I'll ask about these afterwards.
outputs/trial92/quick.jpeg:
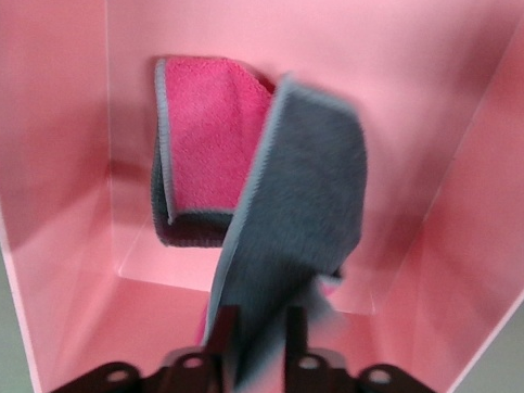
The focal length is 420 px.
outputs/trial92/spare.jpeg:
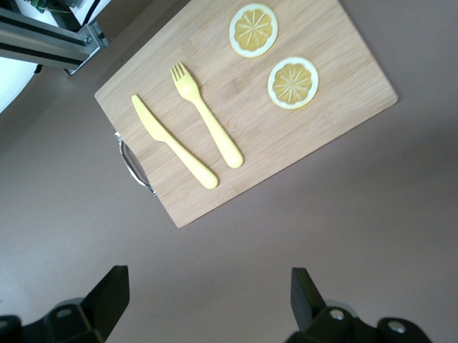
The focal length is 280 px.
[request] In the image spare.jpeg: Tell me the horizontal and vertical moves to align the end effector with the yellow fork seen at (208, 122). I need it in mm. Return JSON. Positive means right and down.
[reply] {"right_mm": -16, "down_mm": -102}
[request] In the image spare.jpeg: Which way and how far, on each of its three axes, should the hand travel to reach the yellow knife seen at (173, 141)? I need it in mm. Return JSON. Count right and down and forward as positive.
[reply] {"right_mm": -66, "down_mm": -76, "forward_mm": 230}
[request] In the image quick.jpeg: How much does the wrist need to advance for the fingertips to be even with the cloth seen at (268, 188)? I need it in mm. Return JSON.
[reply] {"estimate_mm": 29}
